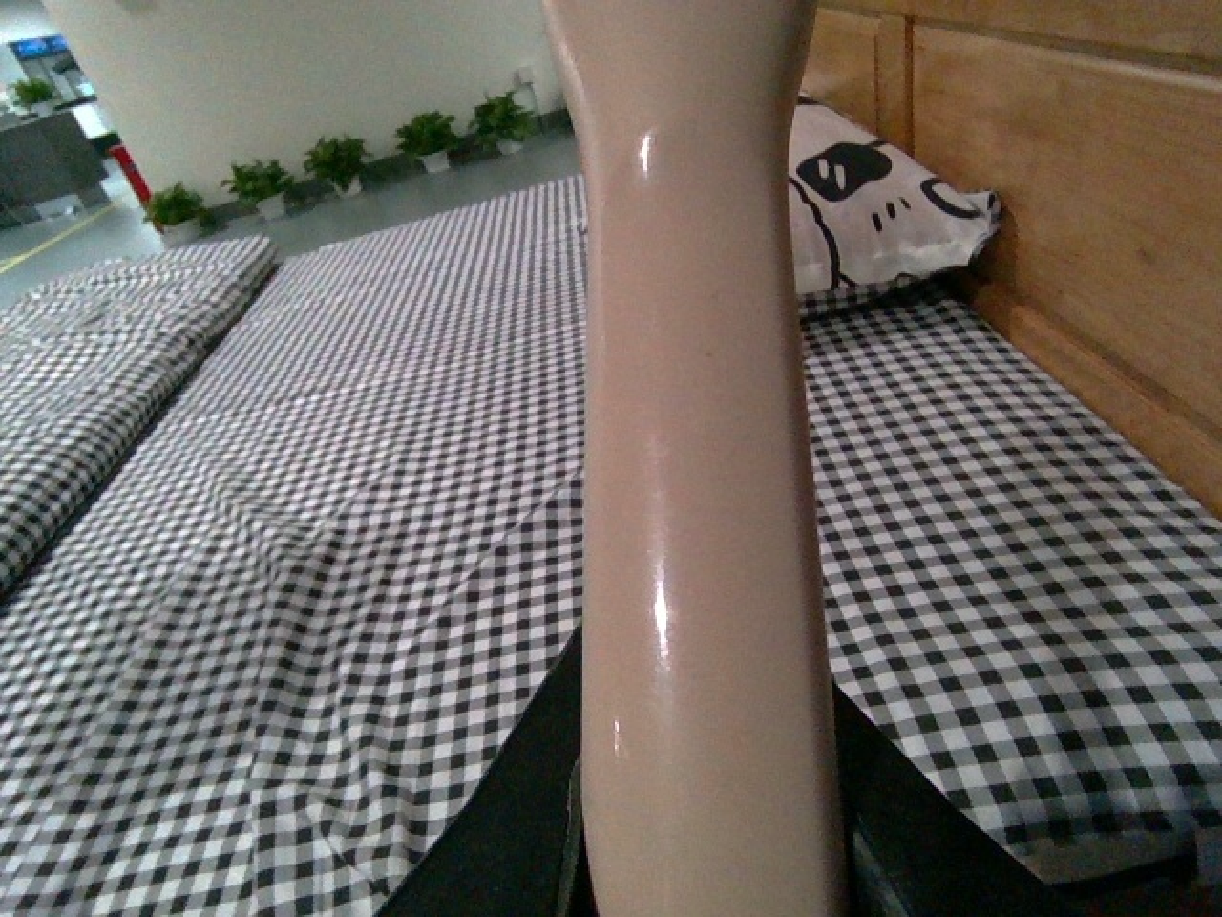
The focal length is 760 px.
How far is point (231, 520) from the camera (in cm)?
78.4
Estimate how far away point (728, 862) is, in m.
0.07
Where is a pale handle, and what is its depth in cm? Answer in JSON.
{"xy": [707, 721], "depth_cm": 6.9}
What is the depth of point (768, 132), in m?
0.09
